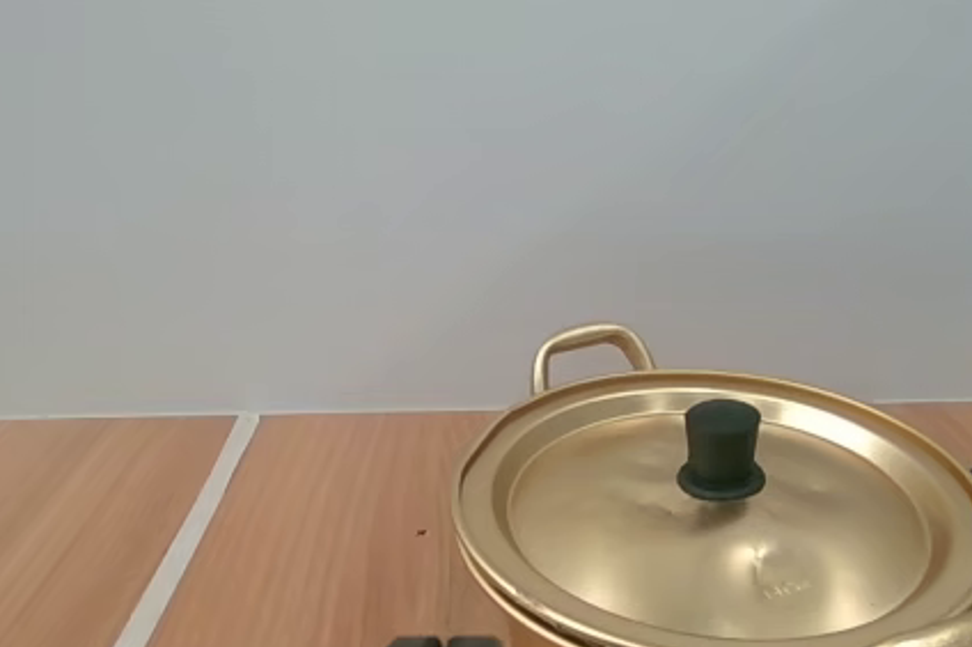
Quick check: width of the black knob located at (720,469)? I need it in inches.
That'd be about 0.8 inches.
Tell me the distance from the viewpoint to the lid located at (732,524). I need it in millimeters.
I'd say 269 millimeters.
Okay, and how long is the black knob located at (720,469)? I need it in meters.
It comes to about 0.031 meters.
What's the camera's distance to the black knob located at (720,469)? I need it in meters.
Its depth is about 0.276 meters.
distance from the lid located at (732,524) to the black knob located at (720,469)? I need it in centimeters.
Roughly 1.8 centimeters.
